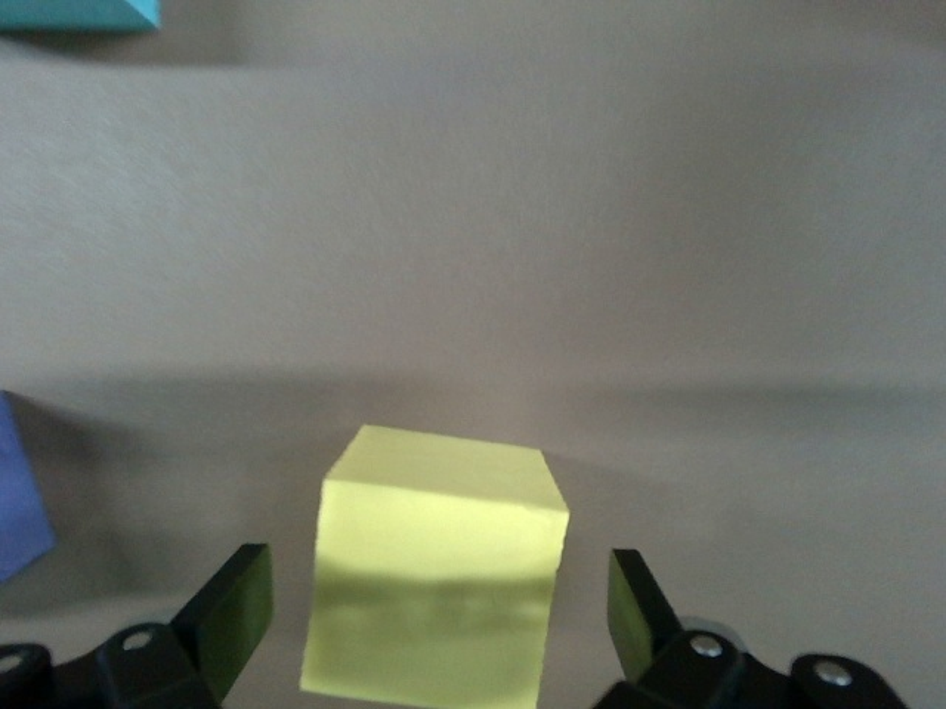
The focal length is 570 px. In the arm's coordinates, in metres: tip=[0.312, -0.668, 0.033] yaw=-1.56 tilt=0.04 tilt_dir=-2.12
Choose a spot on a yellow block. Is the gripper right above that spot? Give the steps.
Yellow block: pixel (436, 569)
Where the gripper would land: (441, 577)
Error right in the picture ≈ -0.001 m
Error up in the picture ≈ 0.010 m
Picture right, in the arm's axes = (cos(yaw), sin(yaw)) = (cos(-1.56), sin(-1.56)) = (0.011, -1.000)
Picture up, in the arm's axes = (-sin(yaw), cos(yaw)) = (1.000, 0.011)
Move = error right × picture right + error up × picture up = -0.001 × (0.011, -1.000) + 0.010 × (1.000, 0.011) = (0.010, 0.001) m
Target = tip + move = (0.312, -0.668) + (0.010, 0.001) = (0.322, -0.667) m
Length of the move = √(0.010² + 0.001²) = 0.010 m
Lined up (within 0.02 m)? 0.010 < 0.02, so yes
